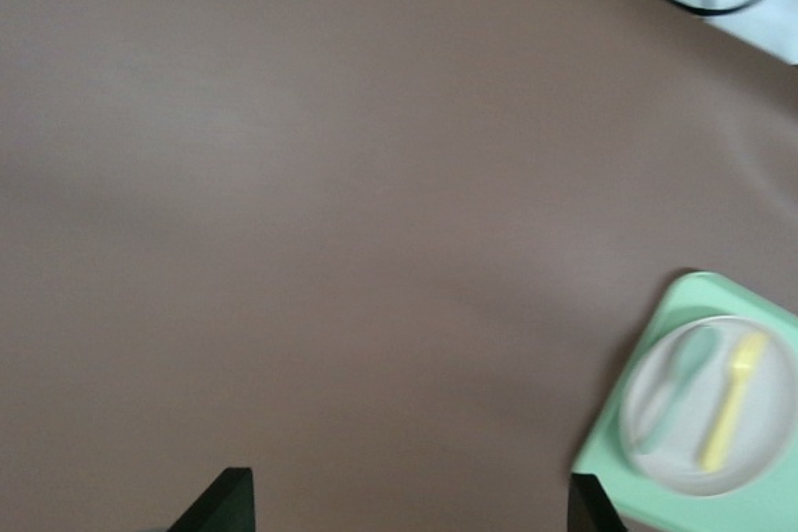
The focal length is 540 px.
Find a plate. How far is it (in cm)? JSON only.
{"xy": [769, 418], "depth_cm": 55.7}
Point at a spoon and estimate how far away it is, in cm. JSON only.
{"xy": [693, 350], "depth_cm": 52.9}
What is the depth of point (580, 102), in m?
0.498
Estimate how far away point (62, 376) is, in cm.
47.8
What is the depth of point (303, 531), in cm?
53.2
